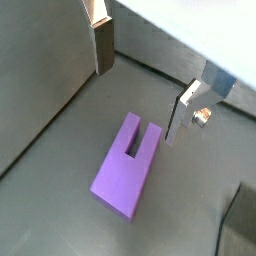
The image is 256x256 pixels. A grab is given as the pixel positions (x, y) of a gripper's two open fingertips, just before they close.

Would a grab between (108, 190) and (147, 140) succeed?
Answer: No

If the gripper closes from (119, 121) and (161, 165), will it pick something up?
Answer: Yes

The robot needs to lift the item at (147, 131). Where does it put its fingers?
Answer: [[105, 149], [155, 179]]

